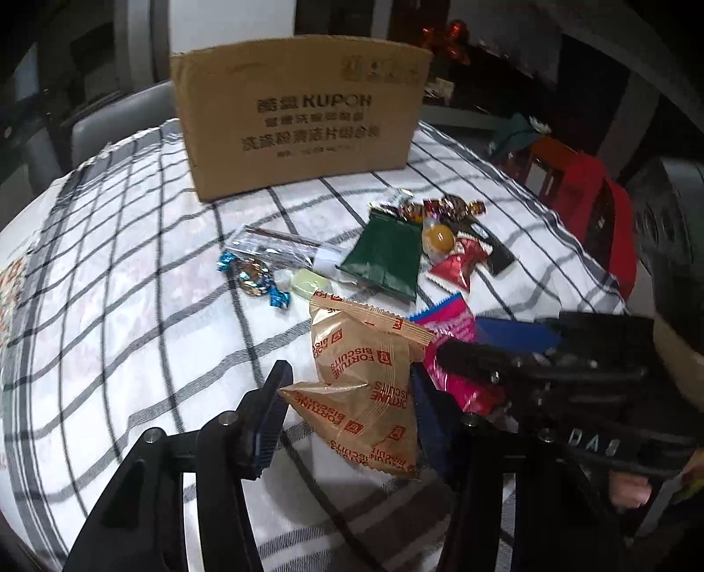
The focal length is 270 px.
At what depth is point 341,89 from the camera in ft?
0.593

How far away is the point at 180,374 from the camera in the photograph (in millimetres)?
135

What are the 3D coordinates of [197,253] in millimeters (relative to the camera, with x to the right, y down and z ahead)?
(-120, -37, 190)

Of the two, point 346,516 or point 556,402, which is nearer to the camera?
point 556,402

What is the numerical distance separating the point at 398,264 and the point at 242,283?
105mm

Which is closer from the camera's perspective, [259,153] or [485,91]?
[259,153]

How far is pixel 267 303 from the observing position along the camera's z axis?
170 mm

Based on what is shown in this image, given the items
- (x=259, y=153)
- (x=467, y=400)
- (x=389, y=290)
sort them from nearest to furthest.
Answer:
(x=467, y=400) < (x=389, y=290) < (x=259, y=153)

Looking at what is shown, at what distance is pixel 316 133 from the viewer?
0.694ft

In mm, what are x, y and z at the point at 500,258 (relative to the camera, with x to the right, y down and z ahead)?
(129, -35, 203)

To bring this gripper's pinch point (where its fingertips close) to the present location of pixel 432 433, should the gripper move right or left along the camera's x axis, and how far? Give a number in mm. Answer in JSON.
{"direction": "right", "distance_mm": 27}

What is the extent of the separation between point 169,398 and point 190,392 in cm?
1.6

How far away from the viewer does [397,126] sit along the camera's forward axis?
23.3cm

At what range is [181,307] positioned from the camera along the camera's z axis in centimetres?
16.1

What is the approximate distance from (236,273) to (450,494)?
0.624ft

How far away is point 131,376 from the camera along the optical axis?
0.418 feet

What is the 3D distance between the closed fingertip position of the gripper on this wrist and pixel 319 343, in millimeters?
26

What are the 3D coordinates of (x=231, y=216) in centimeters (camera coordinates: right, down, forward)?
(-10.5, -7.4, 21.8)

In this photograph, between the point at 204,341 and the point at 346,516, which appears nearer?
the point at 346,516

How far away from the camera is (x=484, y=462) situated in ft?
0.180

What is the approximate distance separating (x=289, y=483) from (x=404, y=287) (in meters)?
0.133

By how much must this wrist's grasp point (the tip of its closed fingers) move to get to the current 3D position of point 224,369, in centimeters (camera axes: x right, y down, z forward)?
(-7.2, 0.6, 1.1)

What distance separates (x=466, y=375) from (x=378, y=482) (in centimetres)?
7.0

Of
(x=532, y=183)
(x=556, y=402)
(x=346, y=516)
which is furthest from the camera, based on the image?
(x=532, y=183)

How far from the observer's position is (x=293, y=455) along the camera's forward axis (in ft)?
0.391

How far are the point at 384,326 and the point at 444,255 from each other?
0.353 ft

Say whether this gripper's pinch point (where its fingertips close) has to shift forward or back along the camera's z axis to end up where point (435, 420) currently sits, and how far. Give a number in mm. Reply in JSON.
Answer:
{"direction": "back", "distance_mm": 53}
